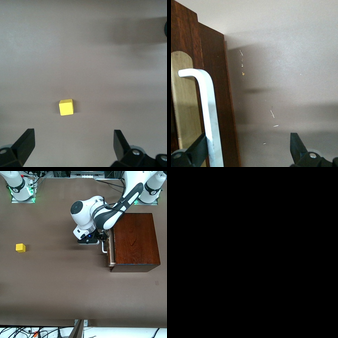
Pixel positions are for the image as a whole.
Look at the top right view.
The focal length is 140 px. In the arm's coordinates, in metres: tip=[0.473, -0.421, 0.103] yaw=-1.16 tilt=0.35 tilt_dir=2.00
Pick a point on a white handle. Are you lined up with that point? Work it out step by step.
White handle: at (206, 111)
Where the gripper would land: (273, 111)
Error right in the image ≈ -0.027 m
Error up in the image ≈ 0.041 m
Image right, in the arm's axes = (cos(yaw), sin(yaw)) = (cos(-1.16), sin(-1.16)) = (0.399, -0.917)
Image up, in the arm's axes = (-sin(yaw), cos(yaw)) = (0.917, 0.399)
Move = error right × image right + error up × image up = -0.027 × (0.399, -0.917) + 0.041 × (0.917, 0.399) = (0.027, 0.041) m
Target = tip + move = (0.473, -0.421) + (0.027, 0.041) = (0.500, -0.380) m
Distance to move = √(0.027² + 0.041²) = 0.049 m
Lined up (within 0.02 m)? 0.049 ≥ 0.02, so no
